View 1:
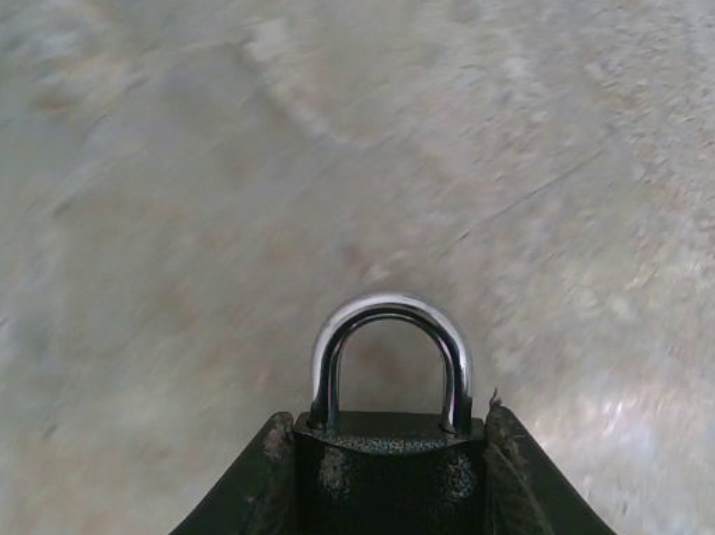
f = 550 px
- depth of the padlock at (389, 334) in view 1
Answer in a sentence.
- It's about 10.2 centimetres away.
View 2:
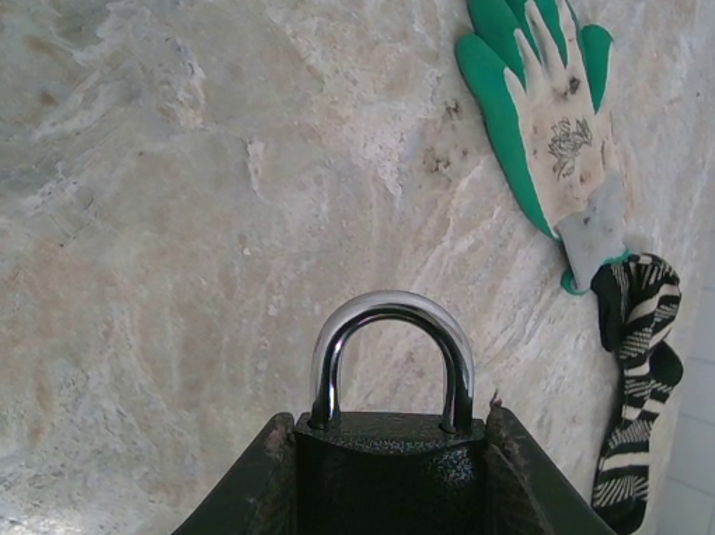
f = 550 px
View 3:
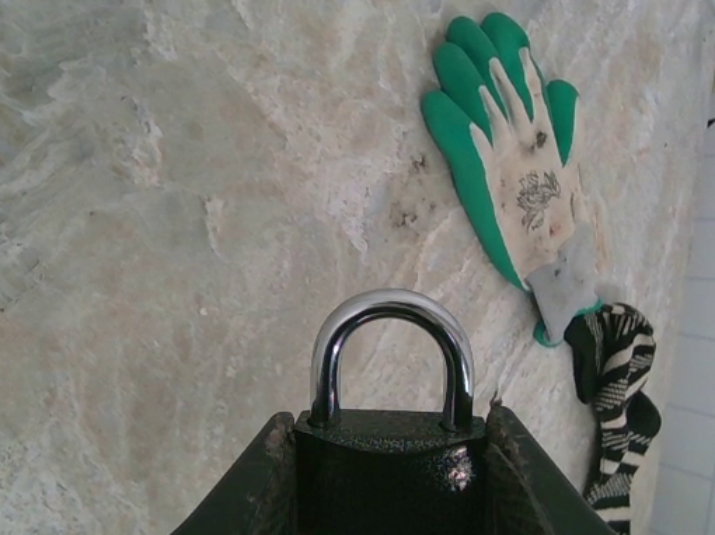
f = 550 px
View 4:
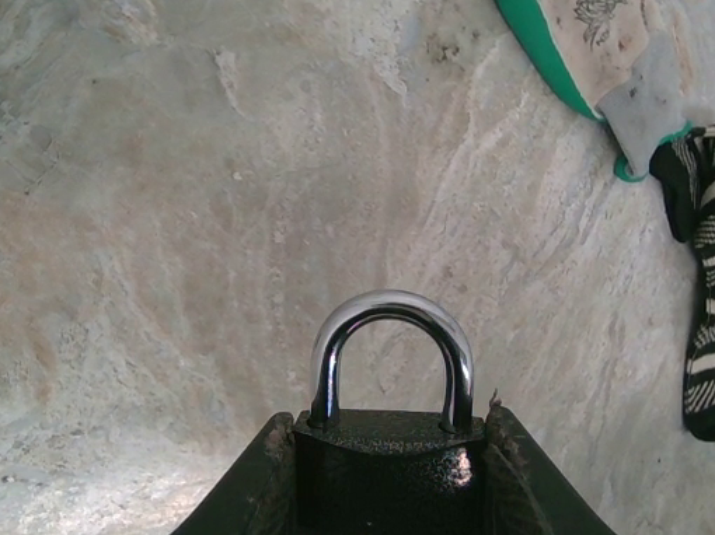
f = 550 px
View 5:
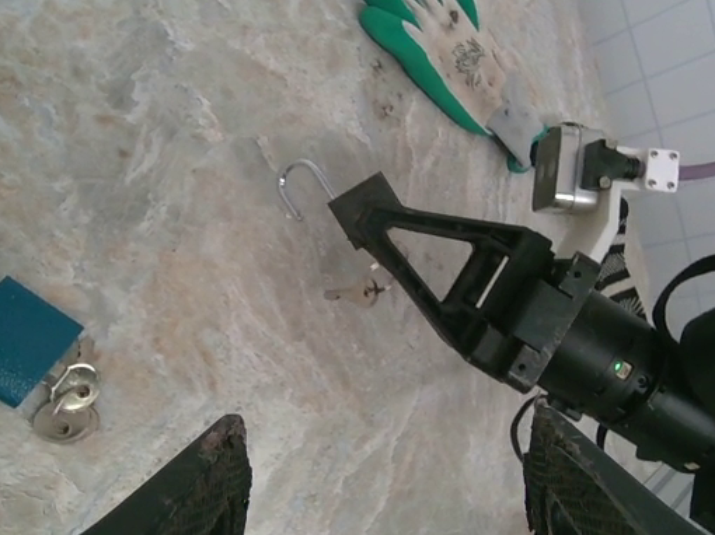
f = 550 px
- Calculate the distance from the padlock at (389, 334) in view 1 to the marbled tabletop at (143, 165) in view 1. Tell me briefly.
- roughly 5.4 centimetres
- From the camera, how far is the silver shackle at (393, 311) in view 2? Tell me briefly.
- Somewhere near 9.4 centimetres.
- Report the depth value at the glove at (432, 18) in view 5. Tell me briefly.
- Maybe 40.0 centimetres.
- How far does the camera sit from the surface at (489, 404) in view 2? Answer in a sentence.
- That's 34.9 centimetres.
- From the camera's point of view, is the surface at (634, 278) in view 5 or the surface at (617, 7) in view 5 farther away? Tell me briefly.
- The surface at (617, 7) in view 5, by depth.
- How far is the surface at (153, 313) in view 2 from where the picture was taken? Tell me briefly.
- Roughly 21.9 centimetres from the viewpoint.
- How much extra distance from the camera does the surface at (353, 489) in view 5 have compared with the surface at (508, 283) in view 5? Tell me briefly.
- 6.5 centimetres.
